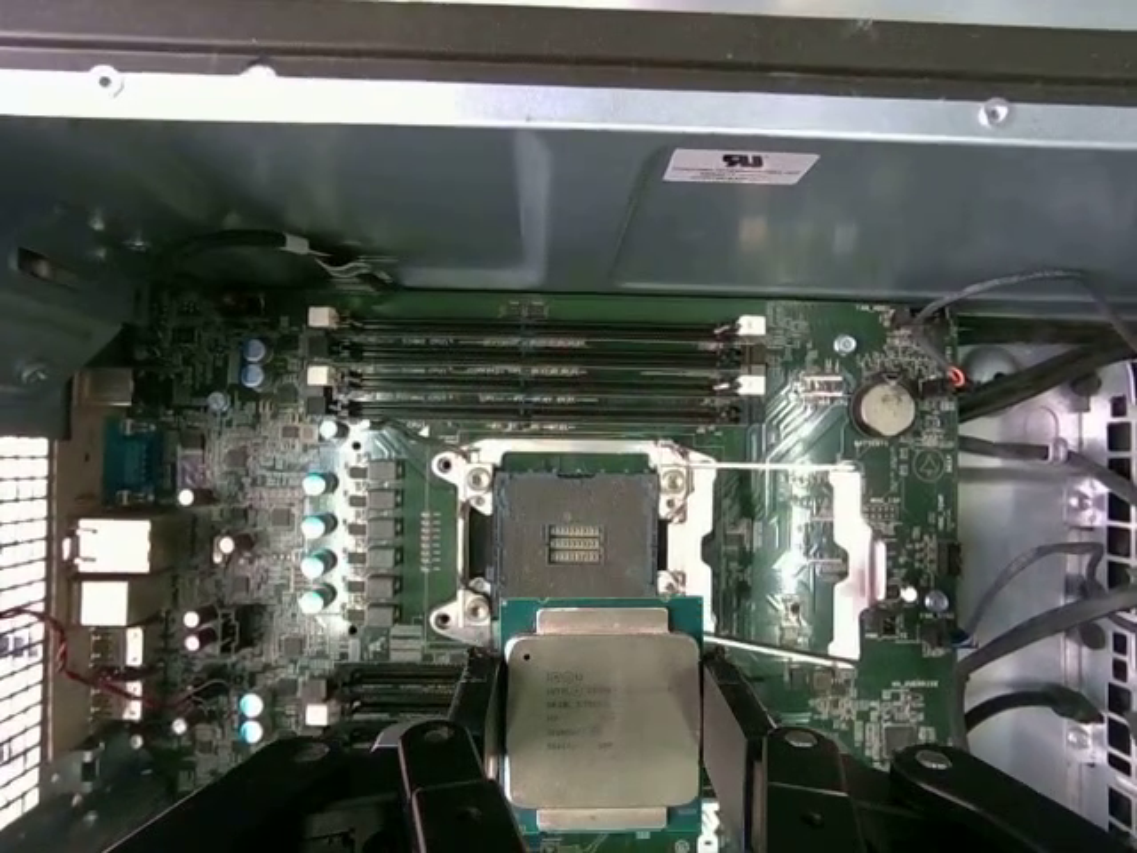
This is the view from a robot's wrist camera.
Can you see whether the cpu located at (x=599, y=725) or the socket located at (x=571, y=530) is farther from the camera?
1. the cpu 2. the socket
Answer: 2
Tell me the width of the coin battery located at (x=883, y=406) in the real world.
1. 2.4 cm 2. 11.4 cm 3. 5.3 cm
Answer: 1
